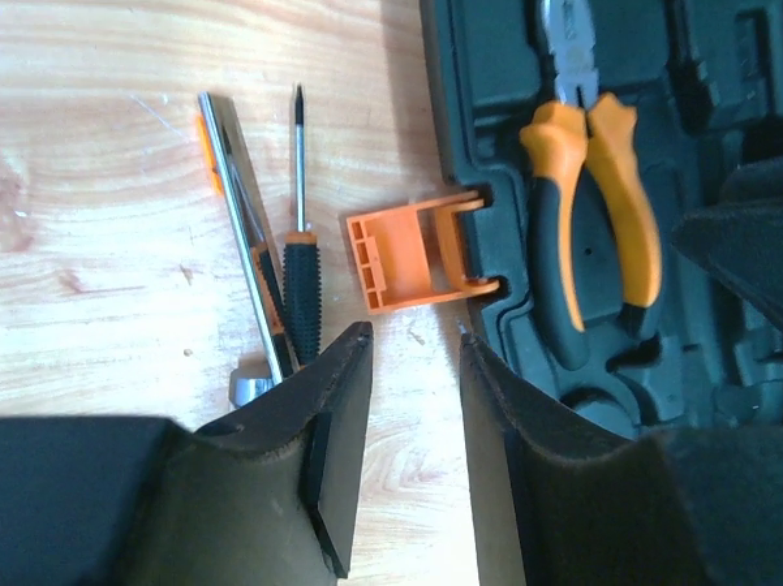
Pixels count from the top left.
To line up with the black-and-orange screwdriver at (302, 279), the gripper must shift left.
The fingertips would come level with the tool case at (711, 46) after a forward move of 10.2cm.
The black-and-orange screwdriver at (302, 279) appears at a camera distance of 17.4cm.
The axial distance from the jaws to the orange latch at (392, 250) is 4.3cm.
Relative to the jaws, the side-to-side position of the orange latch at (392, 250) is 0.9cm to the left.
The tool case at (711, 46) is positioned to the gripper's right.
